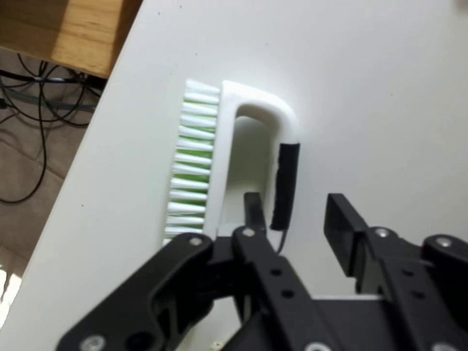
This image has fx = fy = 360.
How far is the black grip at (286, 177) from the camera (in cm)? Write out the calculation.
Physical size ≈ 4.8 cm
Edge pixels: (280, 230), (290, 144)
Apparent size = √((290 − 280)² + (230 − 144)²) = 87 px
Depth = focal length × physical size / apparent size = 360 × 4.8 / 87 = 19.9 cm
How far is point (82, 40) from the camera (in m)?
0.217
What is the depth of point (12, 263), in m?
1.153
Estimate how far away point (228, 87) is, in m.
0.180
